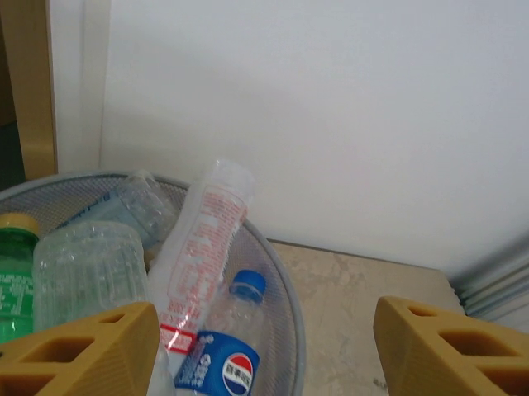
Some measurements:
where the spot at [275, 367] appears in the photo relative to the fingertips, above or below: Below.
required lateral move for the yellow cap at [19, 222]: Left.
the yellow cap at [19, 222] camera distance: 22.5 cm.
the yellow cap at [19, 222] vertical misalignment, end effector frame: Down: 4.3 cm.
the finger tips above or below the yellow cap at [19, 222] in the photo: Below.
